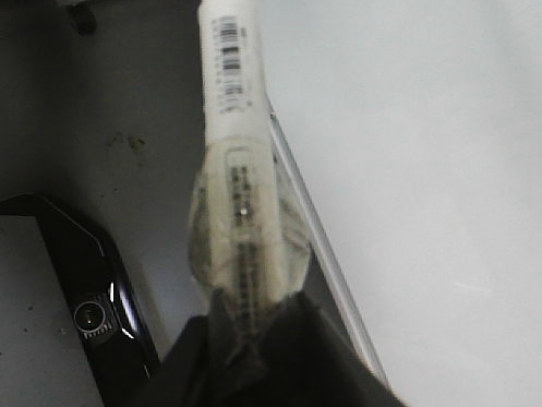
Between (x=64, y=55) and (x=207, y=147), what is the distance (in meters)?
0.947

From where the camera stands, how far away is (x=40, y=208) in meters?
0.876

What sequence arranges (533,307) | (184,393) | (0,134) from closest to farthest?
(184,393)
(533,307)
(0,134)

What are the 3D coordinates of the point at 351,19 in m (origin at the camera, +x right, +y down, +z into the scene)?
(0.056, -0.128, 0.376)

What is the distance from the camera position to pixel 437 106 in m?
0.337

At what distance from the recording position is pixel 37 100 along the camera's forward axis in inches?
37.31

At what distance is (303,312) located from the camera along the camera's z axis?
0.109m

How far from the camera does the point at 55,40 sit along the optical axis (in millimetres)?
964

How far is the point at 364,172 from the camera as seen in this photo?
38.4cm

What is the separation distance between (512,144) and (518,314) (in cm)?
10.0

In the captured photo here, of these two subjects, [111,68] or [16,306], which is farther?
[111,68]

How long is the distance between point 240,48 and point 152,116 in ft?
2.841

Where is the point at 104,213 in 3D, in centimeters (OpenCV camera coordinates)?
(-29.3, 1.7, 93.0)

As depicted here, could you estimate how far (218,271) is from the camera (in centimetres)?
11.0

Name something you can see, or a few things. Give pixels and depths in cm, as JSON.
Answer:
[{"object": "marker", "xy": [231, 102], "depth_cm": 12.3}, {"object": "board", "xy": [448, 124], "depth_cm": 33.3}, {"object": "lens", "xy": [96, 313], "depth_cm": 84.1}]

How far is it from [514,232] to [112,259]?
2.352ft

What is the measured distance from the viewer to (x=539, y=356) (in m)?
0.315

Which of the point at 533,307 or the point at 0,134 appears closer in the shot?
the point at 533,307
